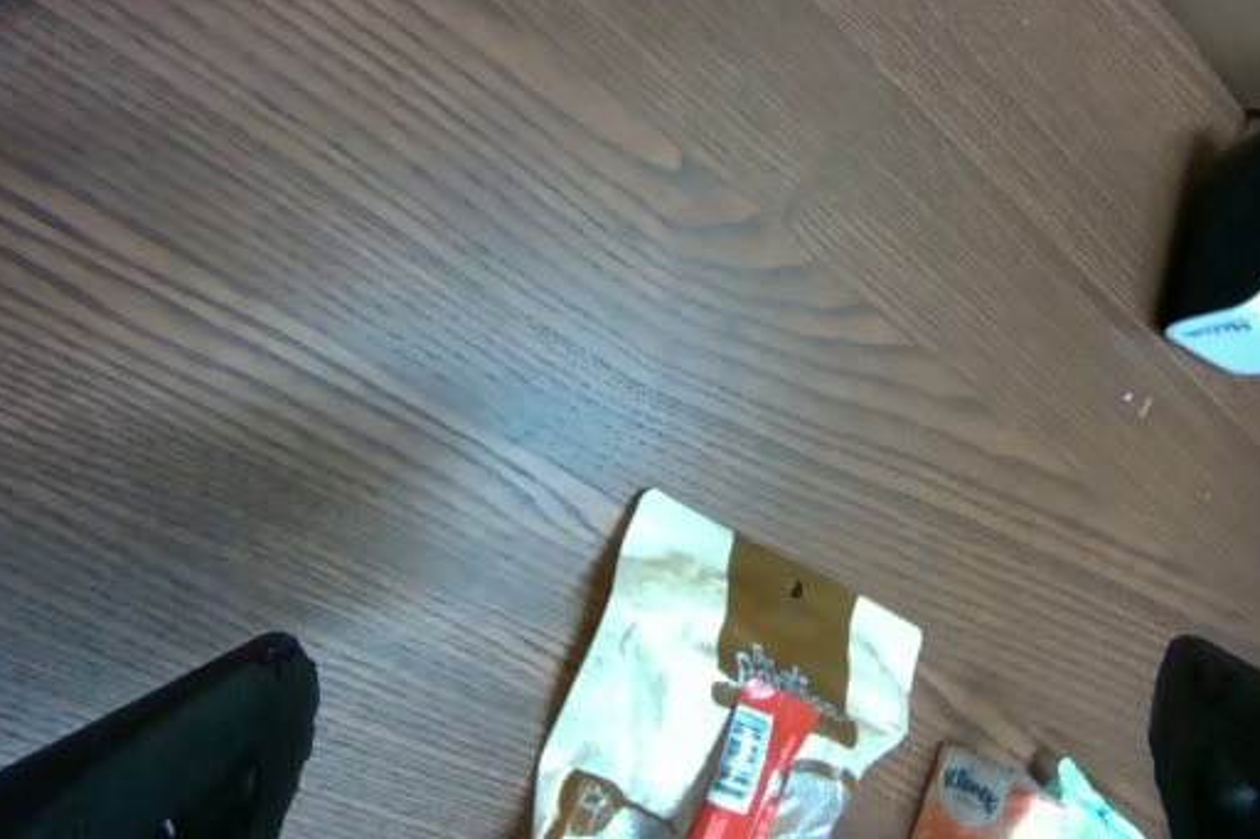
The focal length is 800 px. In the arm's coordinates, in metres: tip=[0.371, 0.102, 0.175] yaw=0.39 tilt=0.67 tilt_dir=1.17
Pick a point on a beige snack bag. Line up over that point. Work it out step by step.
Beige snack bag: at (724, 616)
Spot straight below the gripper: (440, 497)
Offset right in the image ≈ 0.094 m
Offset up in the image ≈ -0.045 m
Image right, in the arm's axes = (cos(yaw), sin(yaw)) = (cos(0.39), sin(0.39)) = (0.925, 0.380)
Image up, in the arm's axes = (-sin(yaw), cos(yaw)) = (-0.380, 0.925)
Move = offset right * image right + offset up * image up = 0.094 * (0.925, 0.380) + (-0.045) * (-0.380, 0.925) = (0.104, -0.006) m
Goal = tip + move = (0.371, 0.102) + (0.104, -0.006) = (0.475, 0.096) m
Length of the move = sqrt(0.104^2 + (-0.006)^2) = 0.104 m
Already lined up (within 0.02 m)? 0.104 >= 0.02, so no
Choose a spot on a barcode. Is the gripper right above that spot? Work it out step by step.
Barcode: at (734, 788)
Spot straight below the gripper: (440, 497)
Offset right in the image ≈ 0.088 m
Offset up in the image ≈ -0.099 m
Image right, in the arm's axes = (cos(yaw), sin(yaw)) = (cos(0.39), sin(0.39)) = (0.925, 0.380)
Image up, in the arm's axes = (-sin(yaw), cos(yaw)) = (-0.380, 0.925)
Move = offset right * image right + offset up * image up = 0.088 * (0.925, 0.380) + (-0.099) * (-0.380, 0.925) = (0.119, -0.058) m
Goal = tip + move = (0.371, 0.102) + (0.119, -0.058) = (0.490, 0.044) m
Length of the move = sqrt(0.119^2 + (-0.058)^2) = 0.132 m
Lined up (within 0.02 m)? 0.132 >= 0.02, so no
